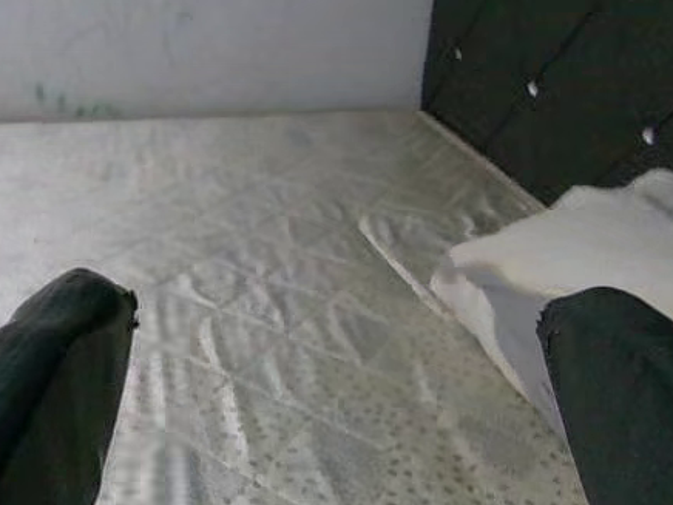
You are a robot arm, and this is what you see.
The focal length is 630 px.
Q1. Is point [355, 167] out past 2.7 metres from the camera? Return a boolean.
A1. False

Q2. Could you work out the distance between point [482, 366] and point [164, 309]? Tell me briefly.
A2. Approximately 0.369 metres.

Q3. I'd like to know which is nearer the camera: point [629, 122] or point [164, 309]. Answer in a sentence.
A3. Point [164, 309] is the nearer one.

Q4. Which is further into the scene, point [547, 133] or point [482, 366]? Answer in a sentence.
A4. My answer is point [547, 133].

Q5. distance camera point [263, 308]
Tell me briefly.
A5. 0.754 metres.

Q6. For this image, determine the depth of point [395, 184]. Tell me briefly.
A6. Around 1.097 metres.

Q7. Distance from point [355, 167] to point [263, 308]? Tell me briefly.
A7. Estimated: 0.464 metres.

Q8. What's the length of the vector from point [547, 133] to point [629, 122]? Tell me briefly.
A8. Somewhere around 0.171 metres.

